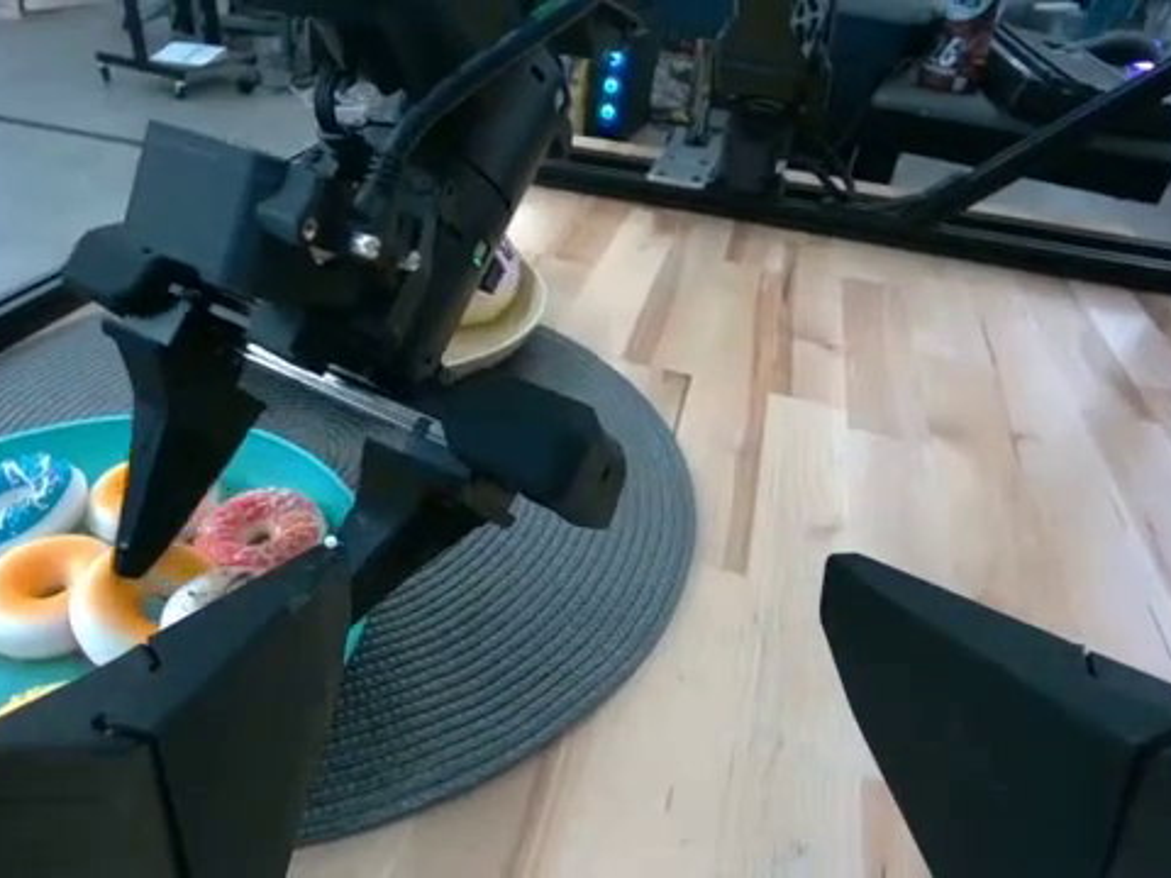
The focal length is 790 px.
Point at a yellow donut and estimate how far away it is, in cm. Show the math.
Position in the image: (23, 586)
Endpoints: (9, 657), (53, 538)
Span in pixels = sqrt((53 - 9)^2 + (657 - 538)^2) = 127 px
Actual span: about 4.3 cm
Depth = focal length * actual span / span in pixels = 790 * 4.3 / 127 = 26.7 cm
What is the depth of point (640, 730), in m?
0.264
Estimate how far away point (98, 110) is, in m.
3.519
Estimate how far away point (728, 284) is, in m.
0.569
